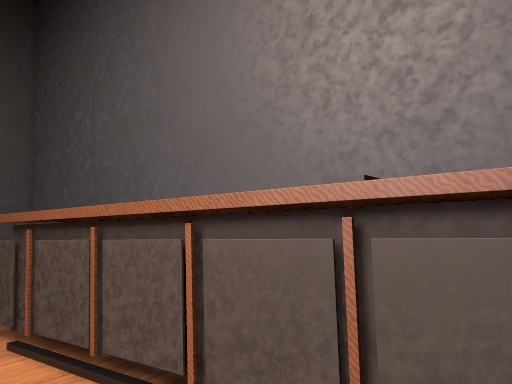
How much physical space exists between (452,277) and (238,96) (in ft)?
4.687

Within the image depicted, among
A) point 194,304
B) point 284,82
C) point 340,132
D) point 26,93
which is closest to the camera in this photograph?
point 194,304

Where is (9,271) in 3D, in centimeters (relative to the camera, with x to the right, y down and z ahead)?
(-145.6, 47.0, 228.5)

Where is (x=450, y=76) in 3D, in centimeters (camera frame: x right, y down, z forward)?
(72.8, -43.2, 144.7)

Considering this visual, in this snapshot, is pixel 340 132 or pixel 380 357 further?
pixel 340 132

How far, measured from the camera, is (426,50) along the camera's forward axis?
150.1 centimetres

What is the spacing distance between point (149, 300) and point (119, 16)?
2072 mm

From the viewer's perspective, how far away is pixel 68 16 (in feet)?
10.136

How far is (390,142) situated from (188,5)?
149.5 centimetres

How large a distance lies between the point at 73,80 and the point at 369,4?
233.1cm

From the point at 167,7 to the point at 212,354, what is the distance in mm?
2046

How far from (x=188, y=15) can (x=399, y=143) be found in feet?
4.885

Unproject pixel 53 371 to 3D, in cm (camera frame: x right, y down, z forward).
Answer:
(-96.5, 85.6, 184.4)

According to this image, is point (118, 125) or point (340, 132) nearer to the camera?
point (340, 132)

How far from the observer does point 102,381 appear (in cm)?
166.5

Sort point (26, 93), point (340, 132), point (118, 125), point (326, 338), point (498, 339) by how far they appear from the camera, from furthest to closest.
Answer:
point (26, 93) → point (118, 125) → point (340, 132) → point (326, 338) → point (498, 339)

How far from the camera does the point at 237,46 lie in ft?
6.744

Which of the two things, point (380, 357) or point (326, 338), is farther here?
point (326, 338)

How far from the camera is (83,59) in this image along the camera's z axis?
2.929 m

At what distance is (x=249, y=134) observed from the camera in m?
1.980

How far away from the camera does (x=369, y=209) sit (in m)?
1.088

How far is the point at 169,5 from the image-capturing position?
2.389 metres

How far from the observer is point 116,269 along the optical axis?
5.547 ft
